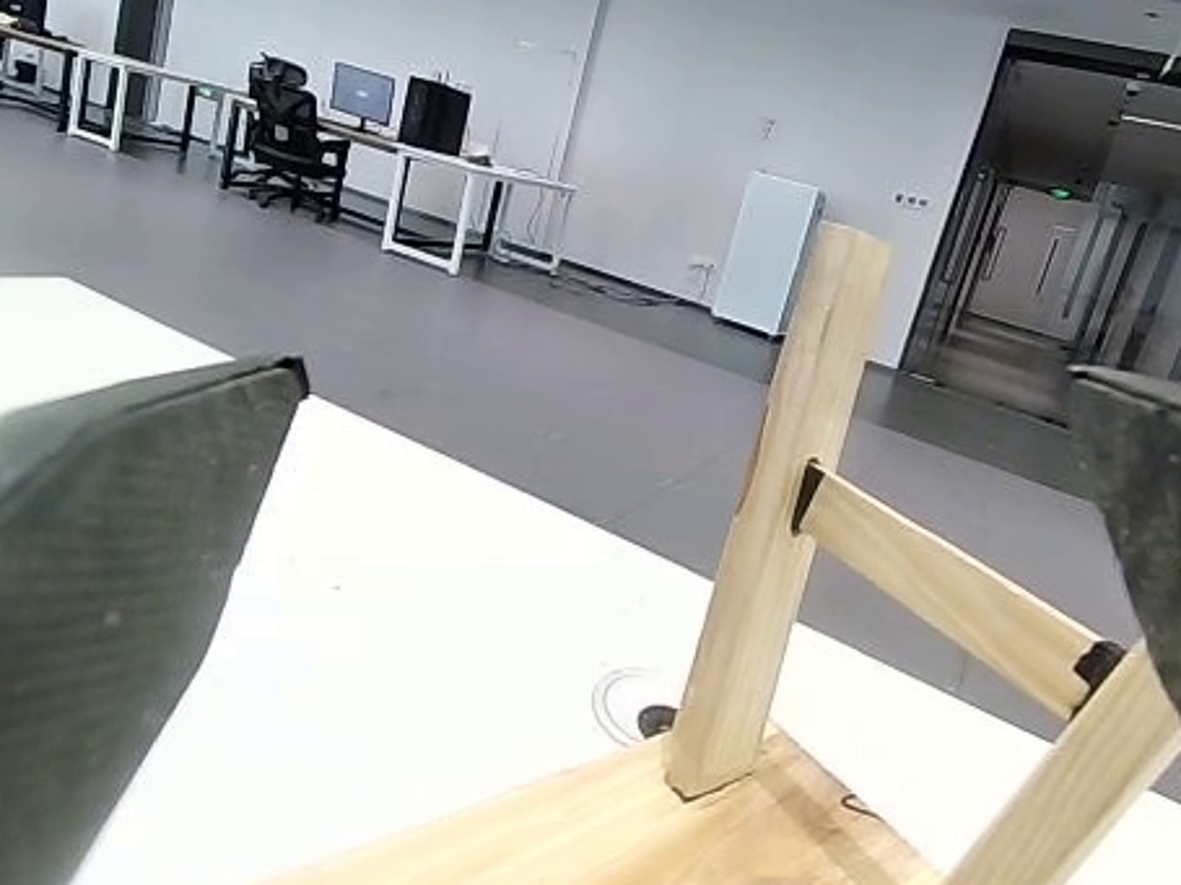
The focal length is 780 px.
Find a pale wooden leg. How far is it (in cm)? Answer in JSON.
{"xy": [712, 746], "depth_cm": 29.3}
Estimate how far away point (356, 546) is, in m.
0.417
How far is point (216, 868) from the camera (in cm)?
22.3
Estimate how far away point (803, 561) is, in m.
0.298
